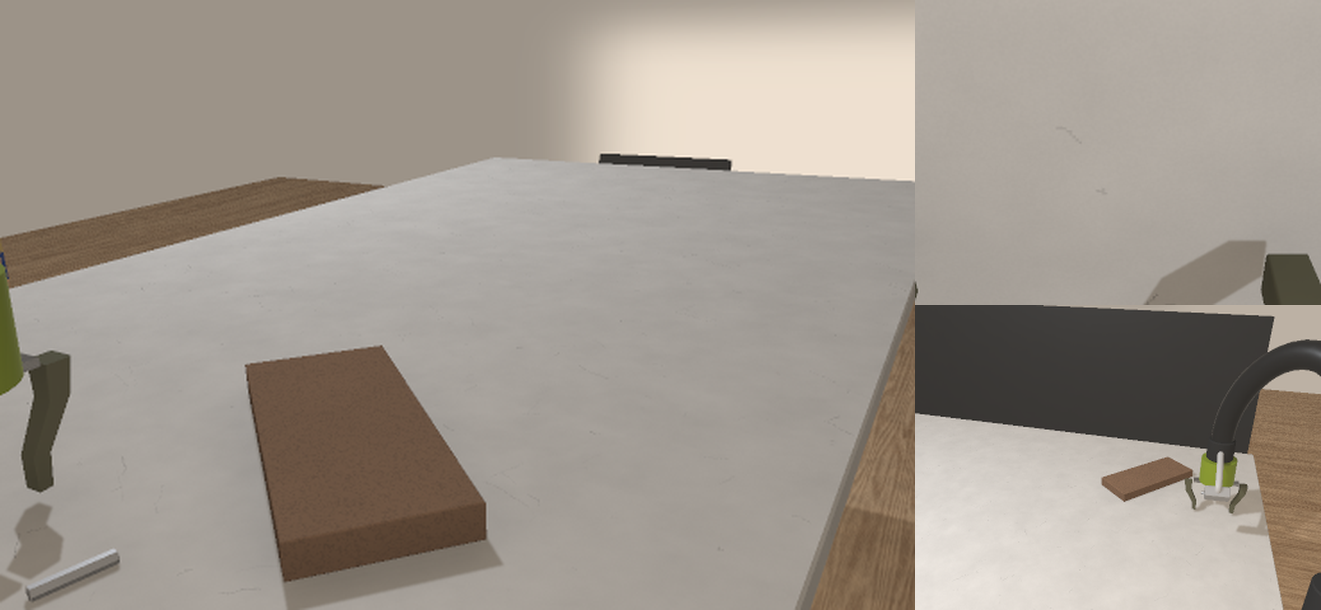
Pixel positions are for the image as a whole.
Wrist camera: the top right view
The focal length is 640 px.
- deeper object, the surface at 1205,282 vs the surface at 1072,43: the surface at 1205,282
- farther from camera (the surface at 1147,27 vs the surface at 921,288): the surface at 921,288
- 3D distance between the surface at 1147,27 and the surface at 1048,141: 3.5 cm
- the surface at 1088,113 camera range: 13.8 cm
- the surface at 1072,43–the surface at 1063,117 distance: 1.8 cm
